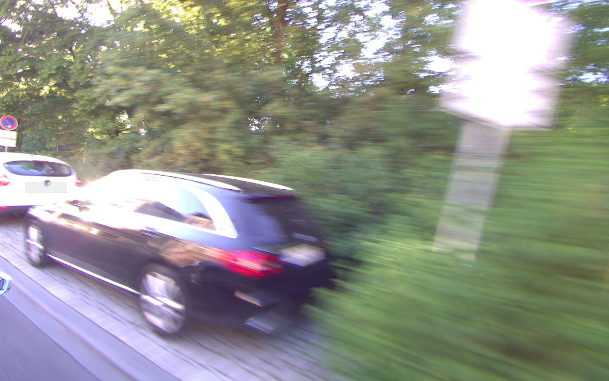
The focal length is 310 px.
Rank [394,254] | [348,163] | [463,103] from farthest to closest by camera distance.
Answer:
[348,163] → [394,254] → [463,103]

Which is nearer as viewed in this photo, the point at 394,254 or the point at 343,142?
the point at 394,254

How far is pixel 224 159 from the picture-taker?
17.1 ft

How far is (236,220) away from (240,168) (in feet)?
11.5

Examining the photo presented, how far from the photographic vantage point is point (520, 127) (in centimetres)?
193

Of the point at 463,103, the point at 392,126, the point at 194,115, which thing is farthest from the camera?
the point at 194,115

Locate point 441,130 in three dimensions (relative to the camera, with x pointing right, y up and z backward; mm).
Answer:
(1809, 887, -4176)

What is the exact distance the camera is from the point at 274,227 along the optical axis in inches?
109

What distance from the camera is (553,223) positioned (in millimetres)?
1424

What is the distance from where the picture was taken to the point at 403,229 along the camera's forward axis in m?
3.06

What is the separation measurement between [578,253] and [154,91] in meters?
6.05

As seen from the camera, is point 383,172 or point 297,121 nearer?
point 383,172

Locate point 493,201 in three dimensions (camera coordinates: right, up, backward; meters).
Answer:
(1.30, -0.01, -2.18)

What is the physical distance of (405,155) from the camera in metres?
4.35

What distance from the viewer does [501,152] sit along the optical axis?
3896 millimetres

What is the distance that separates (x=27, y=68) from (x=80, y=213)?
12.1 m

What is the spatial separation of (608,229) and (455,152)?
135 inches

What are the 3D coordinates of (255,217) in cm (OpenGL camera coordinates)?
(-44, -16, -278)

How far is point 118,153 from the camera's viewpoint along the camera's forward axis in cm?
1055

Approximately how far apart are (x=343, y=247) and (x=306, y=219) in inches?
21.6

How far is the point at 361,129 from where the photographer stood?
5769mm

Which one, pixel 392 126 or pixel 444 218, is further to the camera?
pixel 392 126

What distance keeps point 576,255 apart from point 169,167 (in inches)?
313
